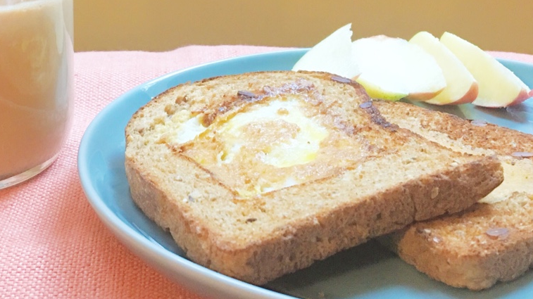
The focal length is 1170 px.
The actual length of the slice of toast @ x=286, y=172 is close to 119 mm.
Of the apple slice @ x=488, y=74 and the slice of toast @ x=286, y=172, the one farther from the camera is the apple slice.
